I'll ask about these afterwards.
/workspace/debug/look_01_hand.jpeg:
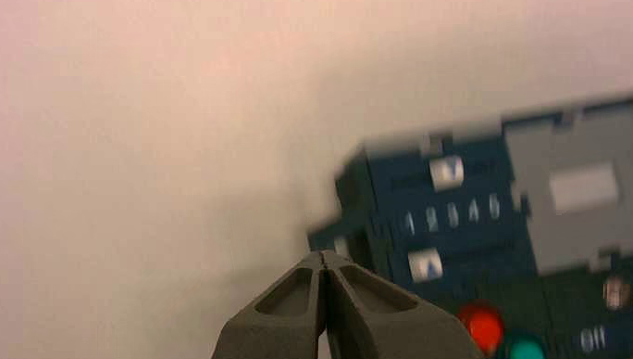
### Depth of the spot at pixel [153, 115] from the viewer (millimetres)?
346 mm.

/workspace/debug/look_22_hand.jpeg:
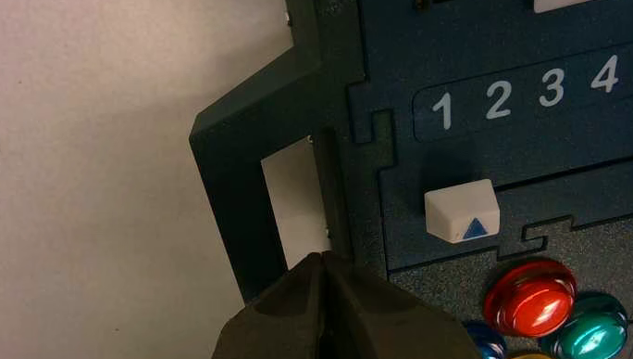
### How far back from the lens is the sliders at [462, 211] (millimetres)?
108 mm.

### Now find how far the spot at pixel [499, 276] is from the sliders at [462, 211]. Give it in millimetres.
46 mm.

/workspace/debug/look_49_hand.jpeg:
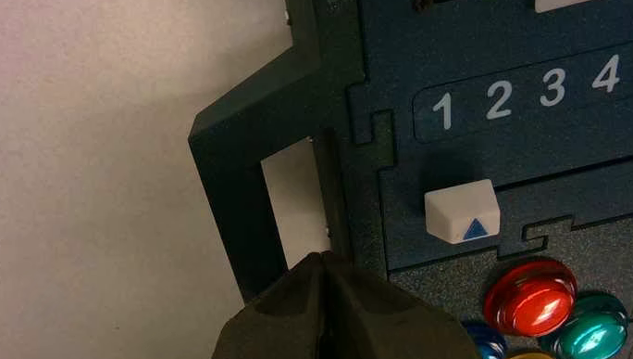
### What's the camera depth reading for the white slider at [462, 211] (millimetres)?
108 mm.

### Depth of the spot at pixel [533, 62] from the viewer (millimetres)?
106 mm.

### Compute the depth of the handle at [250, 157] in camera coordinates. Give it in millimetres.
106 mm.

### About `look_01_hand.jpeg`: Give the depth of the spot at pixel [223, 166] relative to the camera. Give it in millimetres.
347 mm.

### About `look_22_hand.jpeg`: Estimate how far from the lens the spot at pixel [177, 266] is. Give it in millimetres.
217 mm.

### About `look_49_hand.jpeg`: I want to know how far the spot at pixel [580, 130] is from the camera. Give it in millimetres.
117 mm.

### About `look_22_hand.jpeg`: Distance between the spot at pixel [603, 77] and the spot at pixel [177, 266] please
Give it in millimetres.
202 mm.

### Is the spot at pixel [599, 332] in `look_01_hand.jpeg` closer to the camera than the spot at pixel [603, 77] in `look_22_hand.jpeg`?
No.

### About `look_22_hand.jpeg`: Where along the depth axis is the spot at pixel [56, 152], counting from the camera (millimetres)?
181 mm.

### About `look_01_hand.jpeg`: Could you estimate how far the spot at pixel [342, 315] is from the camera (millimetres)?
108 mm.

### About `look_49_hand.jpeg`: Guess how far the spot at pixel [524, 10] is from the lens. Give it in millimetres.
100 mm.

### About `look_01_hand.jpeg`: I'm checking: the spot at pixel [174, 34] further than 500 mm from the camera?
No.

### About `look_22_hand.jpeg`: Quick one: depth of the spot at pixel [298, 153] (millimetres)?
203 mm.

